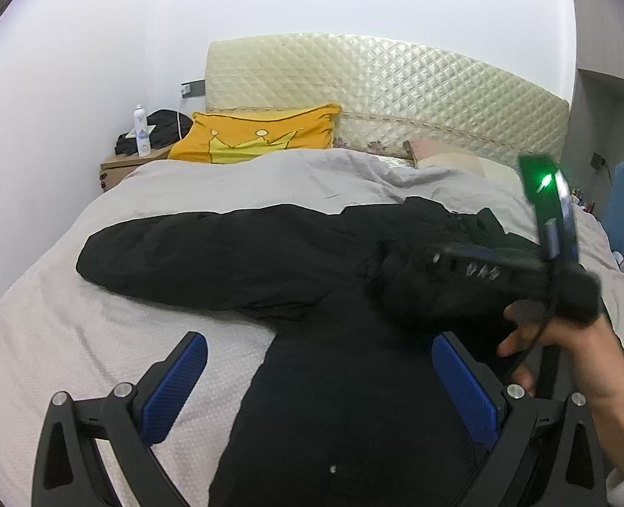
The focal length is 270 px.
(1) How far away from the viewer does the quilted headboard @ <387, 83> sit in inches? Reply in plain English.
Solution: About 34.6 inches.
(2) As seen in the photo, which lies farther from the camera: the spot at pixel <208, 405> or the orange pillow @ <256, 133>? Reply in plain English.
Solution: Farther: the orange pillow @ <256, 133>
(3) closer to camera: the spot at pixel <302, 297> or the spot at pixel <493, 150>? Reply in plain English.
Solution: The closer one is the spot at pixel <302, 297>.
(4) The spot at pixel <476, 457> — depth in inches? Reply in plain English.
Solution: It's about 5.3 inches away.
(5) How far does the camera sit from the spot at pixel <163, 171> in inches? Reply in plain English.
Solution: Around 27.7 inches.
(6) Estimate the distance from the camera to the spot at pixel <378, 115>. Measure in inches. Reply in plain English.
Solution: The depth is 37.7 inches.
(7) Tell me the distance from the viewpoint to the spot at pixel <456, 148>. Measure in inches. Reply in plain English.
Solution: Close to 32.9 inches.
